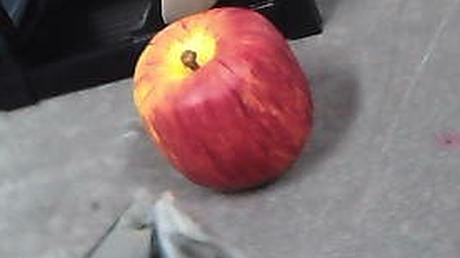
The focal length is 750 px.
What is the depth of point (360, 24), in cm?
37.8
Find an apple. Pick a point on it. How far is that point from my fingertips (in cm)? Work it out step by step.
Where the fingertips would meet: pixel (154, 218), depth ≈ 13.4 cm
Apple: pixel (220, 85), depth ≈ 28.3 cm
Ahead = object depth - fingertip depth = 28.3 - 13.4 = 14.9 cm
Right of the fingertips ≈ 2.5 cm
Down from the fingertips ≈ -2.1 cm
Straight-line distance = √(ahead² + right² + down²) = √(14.9² + 2.5² + (-2.1)²) = 15.3 cm
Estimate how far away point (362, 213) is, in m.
0.282
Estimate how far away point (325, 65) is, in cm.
36.5
